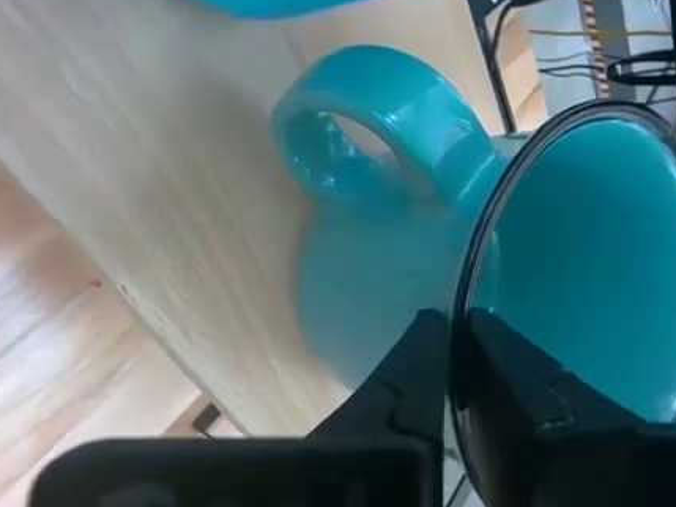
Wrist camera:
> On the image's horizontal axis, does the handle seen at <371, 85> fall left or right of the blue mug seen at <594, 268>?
Left.
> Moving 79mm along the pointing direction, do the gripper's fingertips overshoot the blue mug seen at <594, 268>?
Yes.
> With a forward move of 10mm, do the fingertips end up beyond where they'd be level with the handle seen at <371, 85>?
No.
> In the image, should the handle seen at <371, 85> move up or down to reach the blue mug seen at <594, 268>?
Down.
